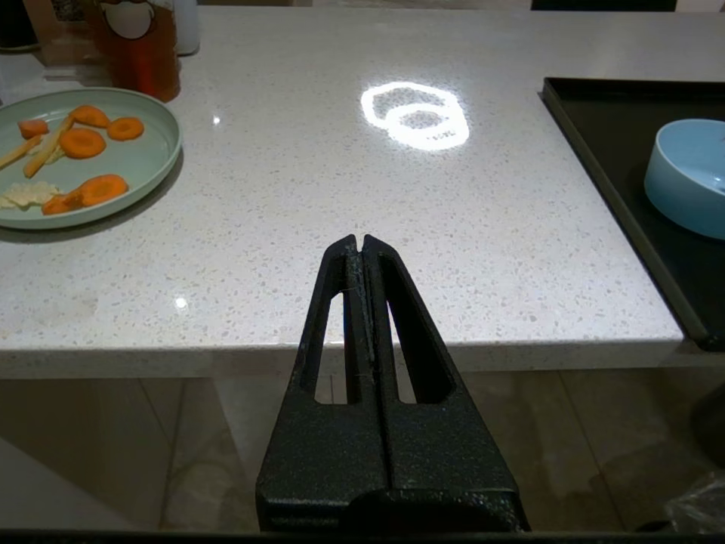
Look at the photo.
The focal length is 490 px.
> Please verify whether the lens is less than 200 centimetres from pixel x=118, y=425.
yep
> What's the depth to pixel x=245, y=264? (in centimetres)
37 centimetres
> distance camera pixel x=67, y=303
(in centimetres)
33 centimetres
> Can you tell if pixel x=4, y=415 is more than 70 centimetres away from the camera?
nope
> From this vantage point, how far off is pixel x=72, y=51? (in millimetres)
520 millimetres
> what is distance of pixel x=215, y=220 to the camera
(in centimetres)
40 centimetres
